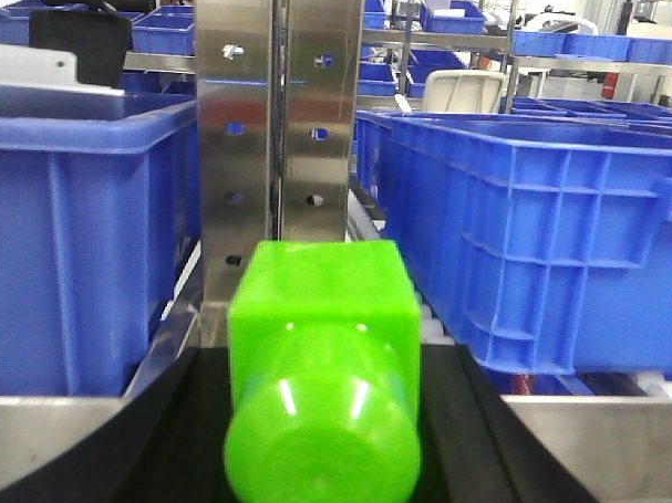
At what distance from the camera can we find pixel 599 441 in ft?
1.098

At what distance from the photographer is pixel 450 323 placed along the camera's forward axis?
444mm

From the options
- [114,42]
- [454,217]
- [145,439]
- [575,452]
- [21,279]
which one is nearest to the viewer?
[145,439]

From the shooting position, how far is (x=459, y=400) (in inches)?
3.53

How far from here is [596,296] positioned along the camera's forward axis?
14.71 inches

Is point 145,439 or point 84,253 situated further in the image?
point 84,253

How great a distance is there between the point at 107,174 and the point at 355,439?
235 millimetres

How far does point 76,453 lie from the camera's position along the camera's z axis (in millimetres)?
73

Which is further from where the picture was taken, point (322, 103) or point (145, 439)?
point (322, 103)

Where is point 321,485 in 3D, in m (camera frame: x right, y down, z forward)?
(-0.002, 0.033, 0.078)

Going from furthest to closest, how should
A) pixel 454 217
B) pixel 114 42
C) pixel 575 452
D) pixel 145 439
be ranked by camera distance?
pixel 114 42
pixel 454 217
pixel 575 452
pixel 145 439

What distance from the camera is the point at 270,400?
7.9cm

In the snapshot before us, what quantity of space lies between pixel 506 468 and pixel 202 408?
0.160 ft

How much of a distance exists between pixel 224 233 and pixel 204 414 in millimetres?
287

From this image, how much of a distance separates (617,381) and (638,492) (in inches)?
3.82

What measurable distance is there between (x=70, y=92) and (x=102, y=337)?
13.2 cm

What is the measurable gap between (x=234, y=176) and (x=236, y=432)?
0.290m

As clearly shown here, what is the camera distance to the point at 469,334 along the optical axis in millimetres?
408

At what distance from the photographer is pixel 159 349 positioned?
1.117 ft

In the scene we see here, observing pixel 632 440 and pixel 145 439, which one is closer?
pixel 145 439

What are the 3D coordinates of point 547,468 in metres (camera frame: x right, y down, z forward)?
(0.028, 0.029, 0.075)

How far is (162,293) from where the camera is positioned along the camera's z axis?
1.266ft

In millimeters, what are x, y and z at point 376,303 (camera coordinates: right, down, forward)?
(7, 9, 91)
